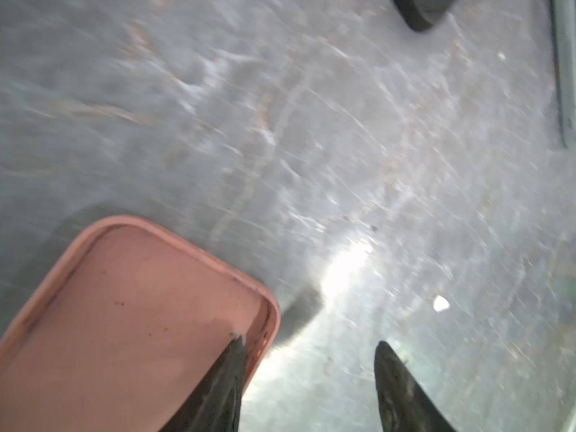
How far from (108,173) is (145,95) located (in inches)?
1.13

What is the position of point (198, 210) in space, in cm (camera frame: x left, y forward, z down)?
(3.4, 9.8, -0.2)

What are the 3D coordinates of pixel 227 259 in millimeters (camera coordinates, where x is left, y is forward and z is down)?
(24, 102, 17)

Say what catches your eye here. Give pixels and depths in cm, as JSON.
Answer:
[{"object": "pink case", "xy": [125, 299], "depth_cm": 9.1}]

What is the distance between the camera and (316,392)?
0.118 meters

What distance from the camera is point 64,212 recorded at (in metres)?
0.086

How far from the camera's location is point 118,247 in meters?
0.090

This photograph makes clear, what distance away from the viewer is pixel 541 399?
191 mm

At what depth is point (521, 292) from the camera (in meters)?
0.173

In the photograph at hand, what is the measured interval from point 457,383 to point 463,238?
0.092 metres

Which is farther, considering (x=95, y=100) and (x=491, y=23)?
(x=491, y=23)

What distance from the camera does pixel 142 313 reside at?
0.093 meters

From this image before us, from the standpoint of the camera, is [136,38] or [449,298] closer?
[136,38]

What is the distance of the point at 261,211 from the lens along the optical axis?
106 mm

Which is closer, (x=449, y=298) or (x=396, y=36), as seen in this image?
(x=396, y=36)

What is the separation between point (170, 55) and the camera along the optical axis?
0.092 m

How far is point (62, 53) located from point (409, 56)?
150mm

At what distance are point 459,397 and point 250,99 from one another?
21.5 cm
